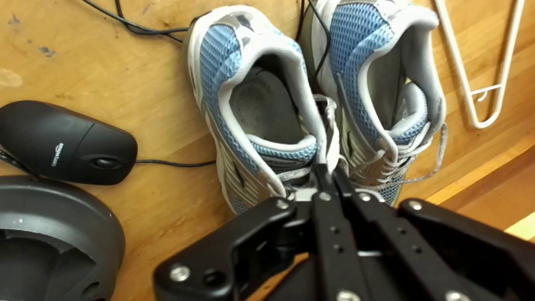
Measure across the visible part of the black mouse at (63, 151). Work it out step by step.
Physical size ≈ 6.0 cm
Edge pixels: (56, 180), (73, 111)
Size in pixels = √((73 - 56)² + (180 - 111)²) = 71 px
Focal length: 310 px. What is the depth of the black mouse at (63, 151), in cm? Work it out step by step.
Distance from the camera = focal length · physical size / size in pixels = 310 · 6.0 / 71 = 26.2 cm
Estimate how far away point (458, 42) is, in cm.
35.4
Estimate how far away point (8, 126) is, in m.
0.23
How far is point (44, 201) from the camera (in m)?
0.26
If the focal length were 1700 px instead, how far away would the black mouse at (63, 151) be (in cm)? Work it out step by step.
Distance from the camera = focal length · physical size / size in pixels = 1700 · 6.0 / 71 = 143.7 cm
